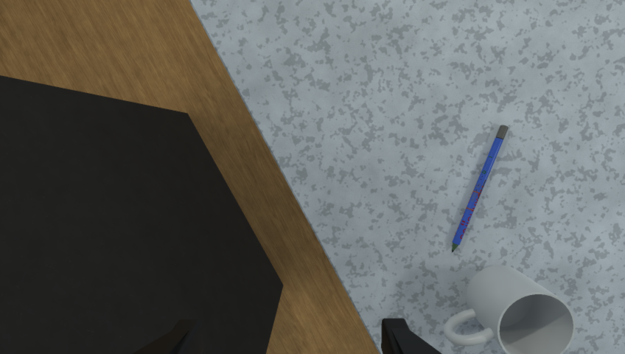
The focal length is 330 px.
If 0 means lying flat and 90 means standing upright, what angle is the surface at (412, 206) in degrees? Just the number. 0
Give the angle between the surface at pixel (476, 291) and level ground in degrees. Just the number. 90
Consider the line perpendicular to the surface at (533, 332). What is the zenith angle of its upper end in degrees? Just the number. 90
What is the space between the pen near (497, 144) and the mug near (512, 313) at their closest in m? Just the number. 0.04
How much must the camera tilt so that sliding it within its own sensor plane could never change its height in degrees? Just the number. 7
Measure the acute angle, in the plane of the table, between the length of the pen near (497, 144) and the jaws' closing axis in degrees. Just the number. 70
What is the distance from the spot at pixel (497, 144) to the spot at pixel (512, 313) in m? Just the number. 0.19
